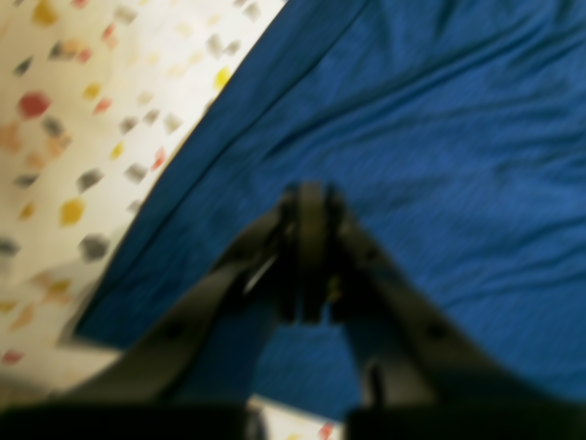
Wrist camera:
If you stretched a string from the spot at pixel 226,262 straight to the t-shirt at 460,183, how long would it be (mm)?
About 235 mm

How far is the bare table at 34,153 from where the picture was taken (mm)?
About 190 mm

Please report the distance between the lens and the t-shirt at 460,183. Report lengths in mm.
About 261 mm

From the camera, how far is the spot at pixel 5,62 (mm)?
About 185 mm

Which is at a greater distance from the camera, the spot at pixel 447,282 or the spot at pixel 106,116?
The spot at pixel 447,282

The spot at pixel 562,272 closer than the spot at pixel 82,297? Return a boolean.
False

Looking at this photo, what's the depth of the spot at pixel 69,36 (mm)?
About 194 mm

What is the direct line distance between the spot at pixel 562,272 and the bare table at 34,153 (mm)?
About 417 mm

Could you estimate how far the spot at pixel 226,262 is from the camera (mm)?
About 87 mm

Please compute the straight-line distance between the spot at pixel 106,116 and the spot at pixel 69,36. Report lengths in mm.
About 47 mm

